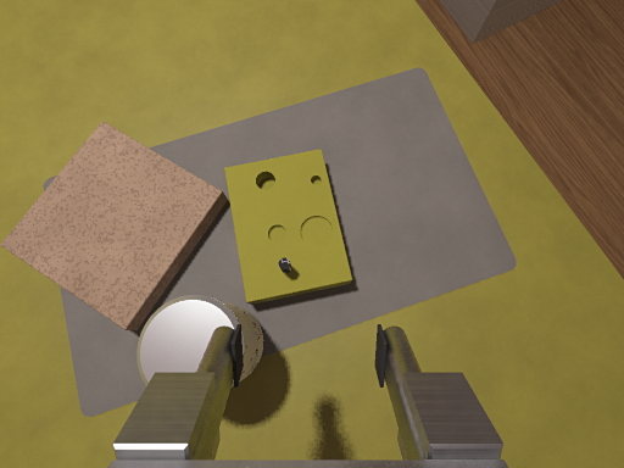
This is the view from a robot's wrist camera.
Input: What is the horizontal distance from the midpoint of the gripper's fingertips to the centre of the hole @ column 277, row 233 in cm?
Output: approx. 10 centimeters
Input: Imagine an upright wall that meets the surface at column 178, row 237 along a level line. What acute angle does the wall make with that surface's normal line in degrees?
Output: approx. 0°
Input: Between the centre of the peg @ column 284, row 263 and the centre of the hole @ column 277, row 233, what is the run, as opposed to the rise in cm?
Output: approx. 3 centimeters
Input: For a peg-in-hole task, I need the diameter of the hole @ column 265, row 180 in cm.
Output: approx. 2 centimeters
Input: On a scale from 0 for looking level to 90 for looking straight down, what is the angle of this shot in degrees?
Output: approx. 76°
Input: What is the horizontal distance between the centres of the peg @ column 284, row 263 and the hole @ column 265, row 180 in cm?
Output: approx. 9 centimeters
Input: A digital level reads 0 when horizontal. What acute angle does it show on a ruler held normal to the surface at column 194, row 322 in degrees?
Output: approx. 90°
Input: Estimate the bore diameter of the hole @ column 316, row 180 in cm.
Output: approx. 1 centimeter
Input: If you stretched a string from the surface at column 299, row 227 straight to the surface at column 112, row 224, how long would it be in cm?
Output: approx. 18 centimeters
